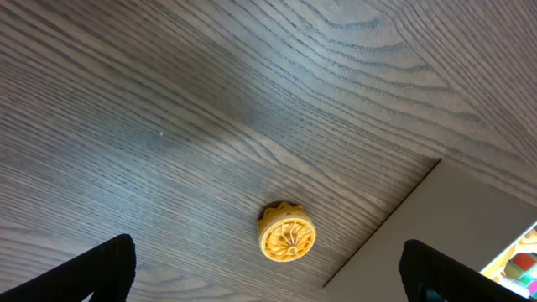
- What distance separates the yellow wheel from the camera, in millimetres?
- Close to 235 mm.
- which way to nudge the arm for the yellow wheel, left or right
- I'm going with right.
